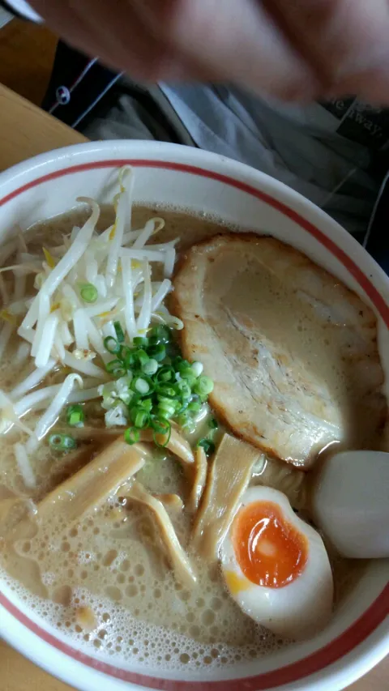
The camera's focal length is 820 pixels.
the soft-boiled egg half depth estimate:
11in.
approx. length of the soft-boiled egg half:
2in.
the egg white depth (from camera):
11in.
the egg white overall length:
2in.
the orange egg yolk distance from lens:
11in.
